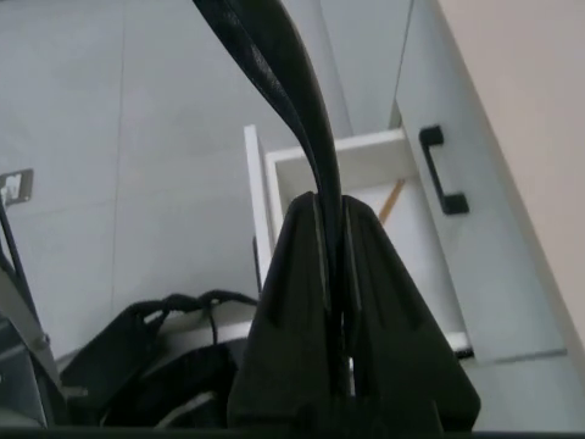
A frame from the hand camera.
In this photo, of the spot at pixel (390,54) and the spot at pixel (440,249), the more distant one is the spot at pixel (440,249).
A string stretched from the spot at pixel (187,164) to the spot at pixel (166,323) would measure 58 cm.
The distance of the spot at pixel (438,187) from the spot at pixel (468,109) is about 12 cm.
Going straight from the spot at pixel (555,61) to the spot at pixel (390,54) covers 26 cm.
